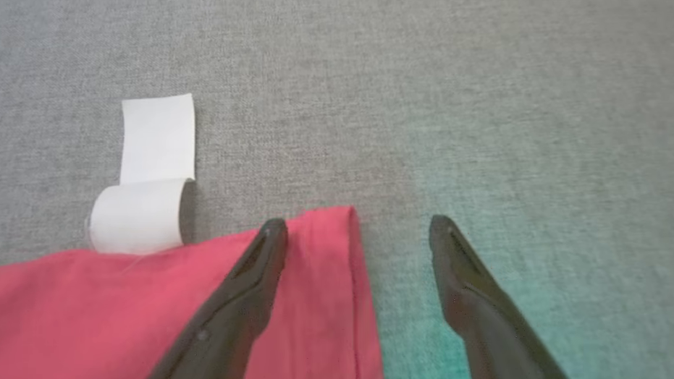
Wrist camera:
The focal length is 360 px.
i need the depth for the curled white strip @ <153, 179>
Around 12.4 centimetres.
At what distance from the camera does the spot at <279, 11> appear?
I'd say 15.6 centimetres.
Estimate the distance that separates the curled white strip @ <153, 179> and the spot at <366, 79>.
Around 8.5 centimetres, point to point.
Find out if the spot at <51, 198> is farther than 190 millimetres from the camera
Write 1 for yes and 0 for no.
0
